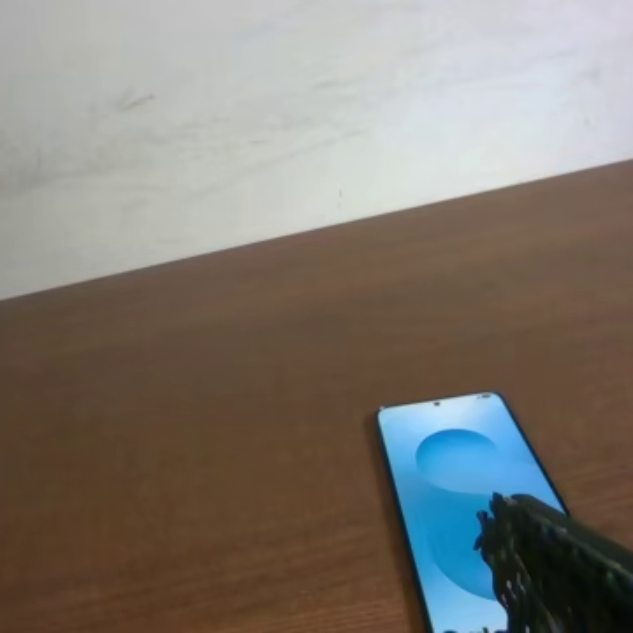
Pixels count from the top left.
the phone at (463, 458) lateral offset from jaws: 0.123 m to the right
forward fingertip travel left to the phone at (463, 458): 0.170 m
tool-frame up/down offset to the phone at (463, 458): 0.130 m down
